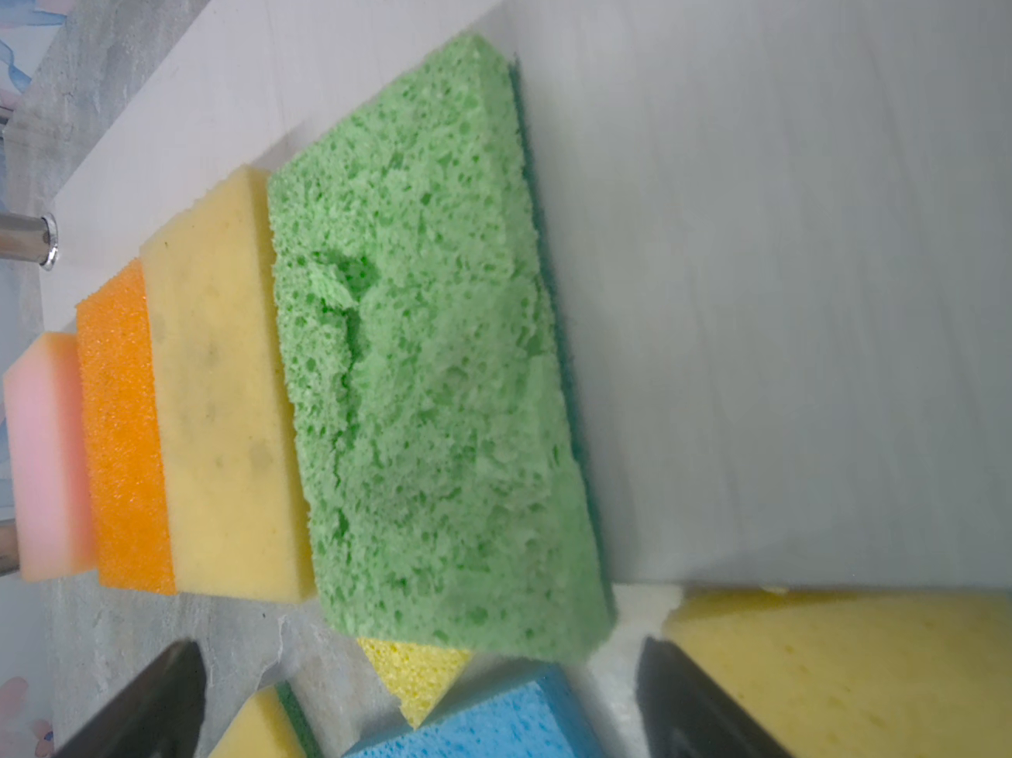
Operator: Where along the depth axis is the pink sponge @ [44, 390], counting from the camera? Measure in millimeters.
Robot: 237mm
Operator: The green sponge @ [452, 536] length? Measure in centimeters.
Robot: 11.9cm
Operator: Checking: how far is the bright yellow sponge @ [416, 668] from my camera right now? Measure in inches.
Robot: 8.1in
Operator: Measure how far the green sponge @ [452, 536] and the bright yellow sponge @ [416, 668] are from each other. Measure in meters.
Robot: 0.121m
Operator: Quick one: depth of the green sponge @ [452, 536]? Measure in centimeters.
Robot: 11.4cm
